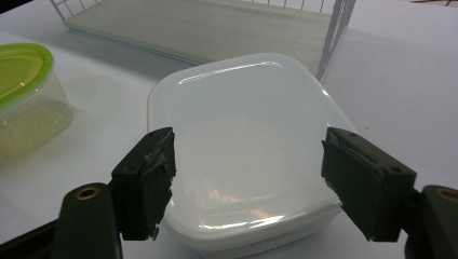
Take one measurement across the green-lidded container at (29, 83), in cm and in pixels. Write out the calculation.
Real size: about 9.6 cm
Edges: (35, 44), (35, 148)
Apparent size = 148 - 44 = 104 px
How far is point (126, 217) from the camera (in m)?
0.069
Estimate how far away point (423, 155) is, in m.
0.186
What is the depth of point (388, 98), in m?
0.228
